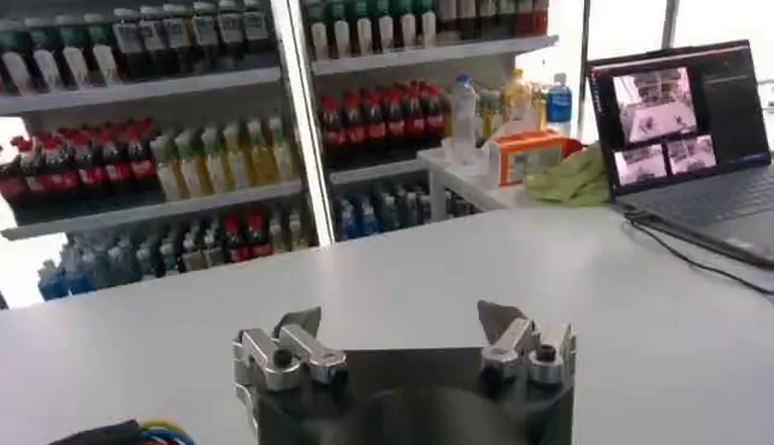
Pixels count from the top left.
Q: What depth does the camera see the green cloth located at column 571, row 184 at? Use a full sentence.
A: In camera coordinates, the green cloth located at column 571, row 184 has a depth of 0.708 m.
Q: I'm wondering whether the green cloth located at column 571, row 184 is less wide than 0.04 m. Return a boolean.
A: false
Q: longest dimension the green cloth located at column 571, row 184
Use a full sentence.
A: At its longest, the green cloth located at column 571, row 184 measures roughly 0.122 m.
